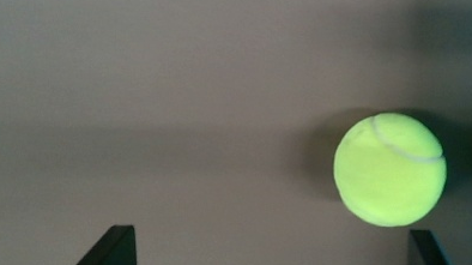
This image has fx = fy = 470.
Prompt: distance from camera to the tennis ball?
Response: It's about 0.264 meters away.

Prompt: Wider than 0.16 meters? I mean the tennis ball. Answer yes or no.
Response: no

